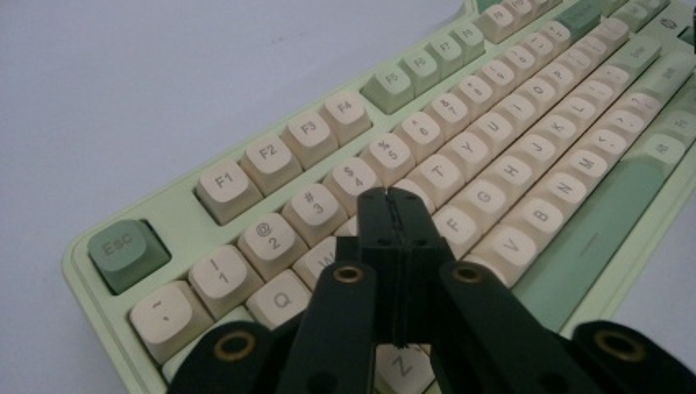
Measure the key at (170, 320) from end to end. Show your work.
Real span ≈ 1.8 cm
Edge pixels: (149, 293), (187, 343)
Span in the image = √((187 - 149)² + (343 - 293)²) = 63 px
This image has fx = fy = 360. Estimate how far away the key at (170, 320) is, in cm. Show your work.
Depth = focal length · real span / span in the image = 360 · 1.8 / 63 = 10.3 cm
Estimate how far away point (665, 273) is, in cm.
15.3
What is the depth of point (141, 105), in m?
0.20
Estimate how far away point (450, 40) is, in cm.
17.8
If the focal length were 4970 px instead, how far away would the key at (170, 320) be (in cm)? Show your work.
Depth = focal length · real span / span in the image = 4970 · 1.8 / 63 = 142.0 cm
